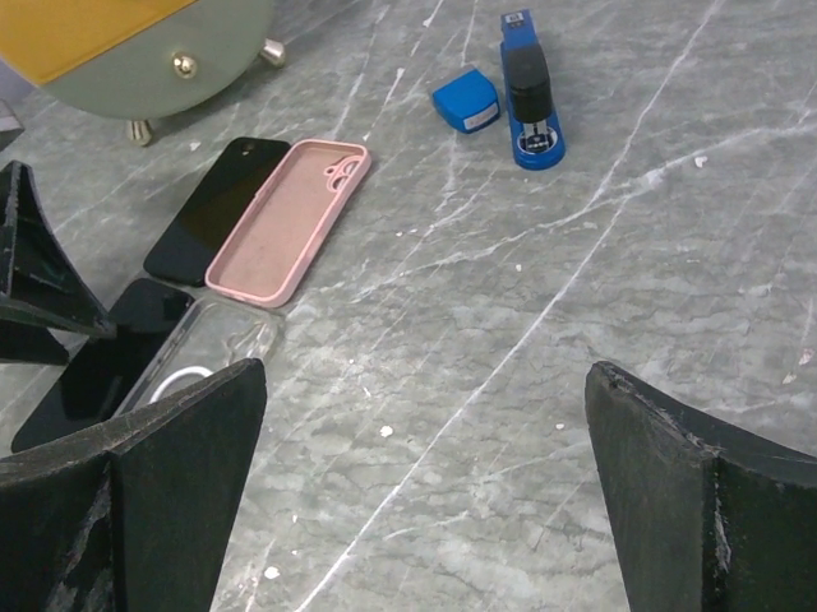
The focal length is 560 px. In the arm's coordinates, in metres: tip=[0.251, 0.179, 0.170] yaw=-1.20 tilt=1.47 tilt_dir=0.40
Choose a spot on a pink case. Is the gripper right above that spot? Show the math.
Pink case: pixel (268, 251)
Where the gripper would land: (521, 513)
Error right in the picture ≈ -0.175 m
Error up in the picture ≈ 0.195 m
Picture right, in the arm's axes = (cos(yaw), sin(yaw)) = (cos(-1.20), sin(-1.20)) = (0.362, -0.932)
Picture up, in the arm's axes = (-sin(yaw), cos(yaw)) = (0.932, 0.362)
Move = error right × picture right + error up × picture up = -0.175 × (0.362, -0.932) + 0.195 × (0.932, 0.362) = (0.118, 0.234) m
New position = tip + move = (0.251, 0.179) + (0.118, 0.234) = (0.369, 0.413) m
Length of the move = √(0.118² + 0.234²) = 0.262 m
Lined up (within 0.02 m)? 0.262 ≥ 0.02, so no
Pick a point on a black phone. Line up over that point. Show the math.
Black phone: pixel (183, 254)
Where the gripper would land: (521, 513)
Error right in the picture ≈ -0.251 m
Error up in the picture ≈ 0.205 m
Picture right, in the arm's axes = (cos(yaw), sin(yaw)) = (cos(-1.20), sin(-1.20)) = (0.362, -0.932)
Picture up, in the arm's axes = (-sin(yaw), cos(yaw)) = (0.932, 0.362)
Move = error right × picture right + error up × picture up = -0.251 × (0.362, -0.932) + 0.205 × (0.932, 0.362) = (0.100, 0.308) m
New position = tip + move = (0.251, 0.179) + (0.100, 0.308) = (0.351, 0.487) m
Length of the move = √(0.100² + 0.308²) = 0.324 m
Lined up already (within 0.02 m)? 0.324 ≥ 0.02, so no
